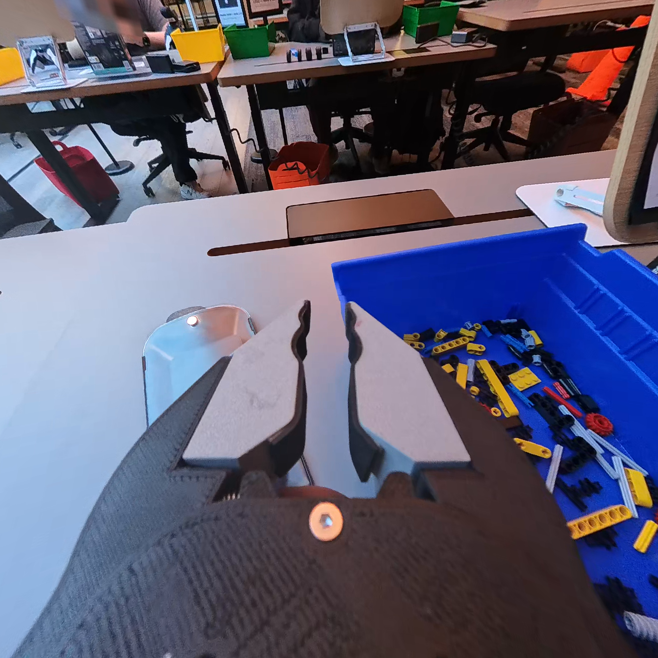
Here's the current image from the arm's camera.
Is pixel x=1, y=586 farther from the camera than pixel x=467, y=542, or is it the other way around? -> pixel x=1, y=586
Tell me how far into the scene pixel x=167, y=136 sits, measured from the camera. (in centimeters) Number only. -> 161.4
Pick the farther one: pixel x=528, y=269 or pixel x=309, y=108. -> pixel x=309, y=108
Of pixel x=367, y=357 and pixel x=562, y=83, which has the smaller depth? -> pixel x=367, y=357
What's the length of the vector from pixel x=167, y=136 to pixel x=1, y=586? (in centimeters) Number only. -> 206.3
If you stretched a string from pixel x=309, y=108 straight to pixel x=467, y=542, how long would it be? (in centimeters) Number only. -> 232.4
